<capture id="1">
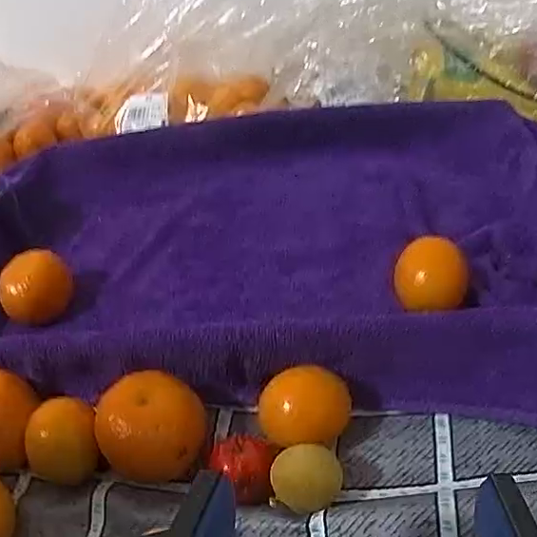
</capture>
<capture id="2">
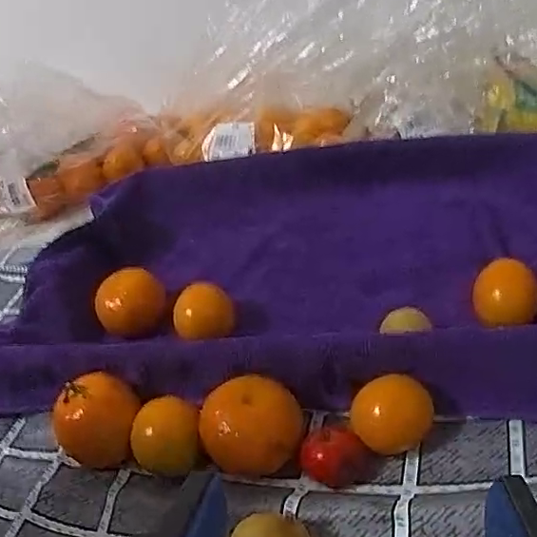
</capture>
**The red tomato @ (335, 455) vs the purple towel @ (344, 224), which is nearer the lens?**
the red tomato

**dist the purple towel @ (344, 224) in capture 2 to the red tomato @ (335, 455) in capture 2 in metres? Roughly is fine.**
around 0.19 meters

